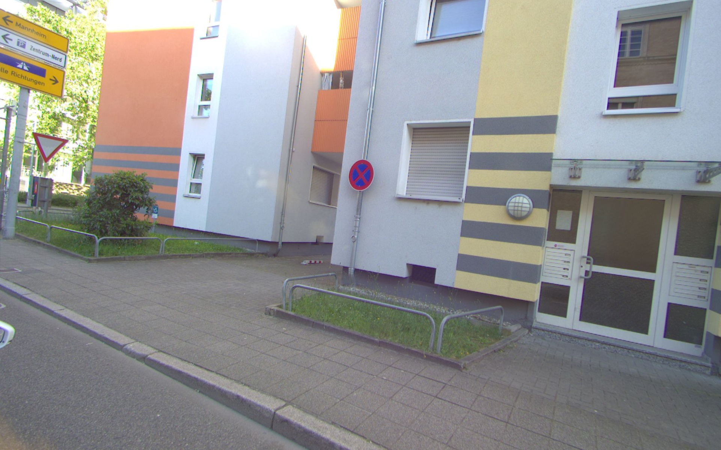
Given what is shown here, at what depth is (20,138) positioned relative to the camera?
29.7 m

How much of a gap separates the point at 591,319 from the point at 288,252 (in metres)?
9.56

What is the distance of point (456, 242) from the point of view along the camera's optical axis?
6.33 meters

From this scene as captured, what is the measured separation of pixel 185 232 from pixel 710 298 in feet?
46.9

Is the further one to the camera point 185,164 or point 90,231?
point 185,164

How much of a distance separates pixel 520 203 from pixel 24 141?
1499 inches

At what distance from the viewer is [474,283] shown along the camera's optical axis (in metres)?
6.15

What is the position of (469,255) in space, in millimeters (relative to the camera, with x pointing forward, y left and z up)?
(6205, -1805, -338)

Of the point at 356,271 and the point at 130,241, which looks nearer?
the point at 356,271

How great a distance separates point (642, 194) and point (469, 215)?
245 cm

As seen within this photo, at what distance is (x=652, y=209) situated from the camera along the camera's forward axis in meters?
6.48

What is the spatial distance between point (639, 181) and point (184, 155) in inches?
535

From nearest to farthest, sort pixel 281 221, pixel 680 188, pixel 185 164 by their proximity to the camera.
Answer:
pixel 680 188
pixel 281 221
pixel 185 164

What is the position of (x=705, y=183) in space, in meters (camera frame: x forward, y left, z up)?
(4.81, -4.46, 0.64)

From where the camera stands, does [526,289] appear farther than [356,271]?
No

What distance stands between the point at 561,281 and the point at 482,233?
1410 millimetres

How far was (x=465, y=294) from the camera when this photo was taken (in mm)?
6386

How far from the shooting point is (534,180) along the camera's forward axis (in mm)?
5754

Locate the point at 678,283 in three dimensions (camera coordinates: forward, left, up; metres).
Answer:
(5.18, -4.42, -0.65)

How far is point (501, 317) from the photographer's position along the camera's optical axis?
607 cm

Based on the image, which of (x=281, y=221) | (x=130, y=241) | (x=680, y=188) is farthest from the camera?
(x=281, y=221)

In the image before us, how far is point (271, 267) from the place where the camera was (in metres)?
9.91

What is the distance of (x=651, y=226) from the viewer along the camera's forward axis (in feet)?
22.4
